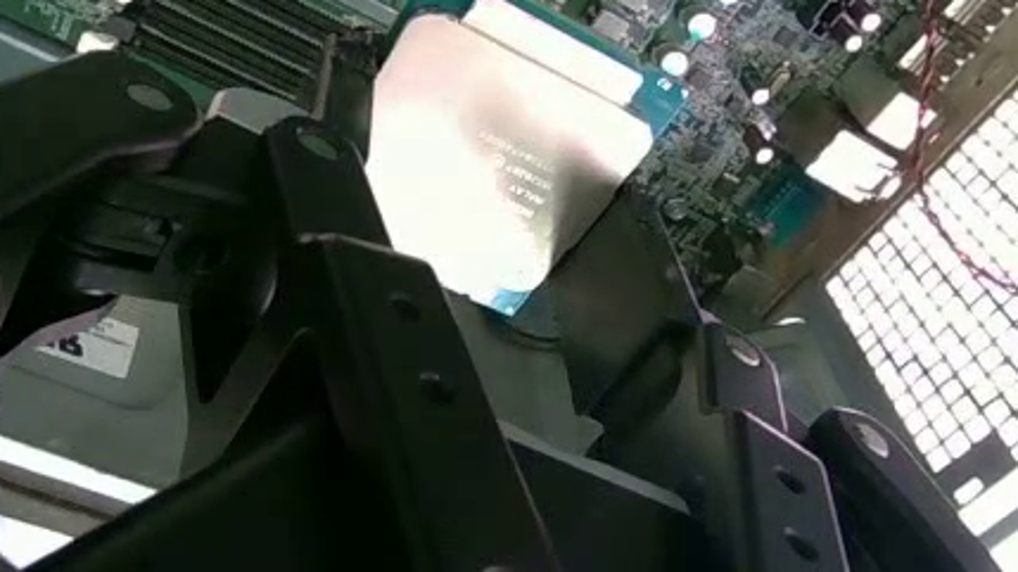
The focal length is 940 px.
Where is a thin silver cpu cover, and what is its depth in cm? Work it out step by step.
Pixel: (506, 136)
Opposite edges: (376, 89), (602, 211)
Apparent span = sqrt((602 - 376)^2 + (211 - 89)^2) = 257 px
True span ≈ 4.3 cm
Depth = focal length * true span / apparent span = 940 * 4.3 / 257 = 15.7 cm
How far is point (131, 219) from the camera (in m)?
0.104
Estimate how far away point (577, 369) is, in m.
0.146
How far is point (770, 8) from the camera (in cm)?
27.6
